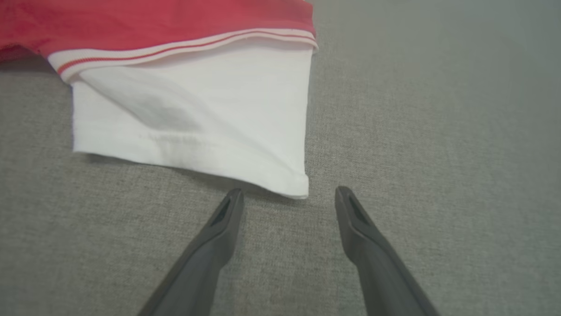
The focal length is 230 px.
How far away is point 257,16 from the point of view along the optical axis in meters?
0.17

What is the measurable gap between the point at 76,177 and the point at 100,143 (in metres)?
0.02

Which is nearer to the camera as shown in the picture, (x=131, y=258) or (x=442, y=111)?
(x=131, y=258)

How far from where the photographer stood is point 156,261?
9.7 centimetres

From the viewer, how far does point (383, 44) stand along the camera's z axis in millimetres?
201

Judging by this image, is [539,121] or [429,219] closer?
[429,219]

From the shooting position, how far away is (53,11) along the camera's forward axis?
0.14 metres

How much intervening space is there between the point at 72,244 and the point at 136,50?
107 mm

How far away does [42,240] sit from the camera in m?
0.10

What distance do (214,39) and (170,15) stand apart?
0.04m

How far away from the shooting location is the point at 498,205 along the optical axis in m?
0.13

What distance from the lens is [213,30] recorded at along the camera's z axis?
0.15 metres

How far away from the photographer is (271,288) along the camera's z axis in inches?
3.77

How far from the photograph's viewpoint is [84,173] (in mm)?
109

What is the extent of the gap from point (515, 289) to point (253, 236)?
13.5 centimetres

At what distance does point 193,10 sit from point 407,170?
0.18 meters

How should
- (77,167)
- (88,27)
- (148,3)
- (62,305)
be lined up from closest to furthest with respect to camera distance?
1. (62,305)
2. (77,167)
3. (88,27)
4. (148,3)

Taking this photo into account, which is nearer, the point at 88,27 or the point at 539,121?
the point at 88,27

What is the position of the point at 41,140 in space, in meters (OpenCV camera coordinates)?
(-0.122, -0.009, 0.114)

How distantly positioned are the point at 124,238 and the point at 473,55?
0.32 meters

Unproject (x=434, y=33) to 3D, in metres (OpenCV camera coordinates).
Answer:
(0.164, -0.132, 0.234)

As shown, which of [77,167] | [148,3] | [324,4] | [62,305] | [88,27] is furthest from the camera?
[324,4]

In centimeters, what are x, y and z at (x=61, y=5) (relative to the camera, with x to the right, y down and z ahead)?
(-14.7, -10.2, 14.6)
